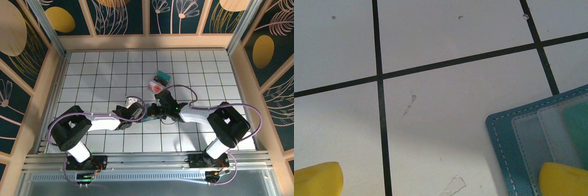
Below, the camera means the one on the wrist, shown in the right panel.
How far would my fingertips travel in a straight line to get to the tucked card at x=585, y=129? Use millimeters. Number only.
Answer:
77
